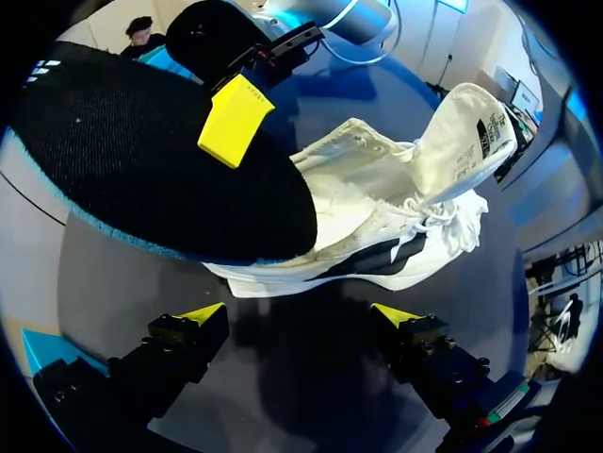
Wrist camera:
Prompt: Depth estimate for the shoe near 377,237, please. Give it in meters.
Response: 0.097 meters from the camera.

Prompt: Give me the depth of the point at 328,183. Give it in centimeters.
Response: Close to 15.7 centimeters.

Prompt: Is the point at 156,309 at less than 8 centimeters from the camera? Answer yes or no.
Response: no

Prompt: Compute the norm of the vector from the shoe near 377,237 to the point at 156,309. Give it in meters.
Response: Roughly 0.236 meters.

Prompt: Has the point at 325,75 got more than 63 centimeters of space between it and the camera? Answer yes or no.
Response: no

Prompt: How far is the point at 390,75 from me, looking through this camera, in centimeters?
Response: That's 34.4 centimeters.

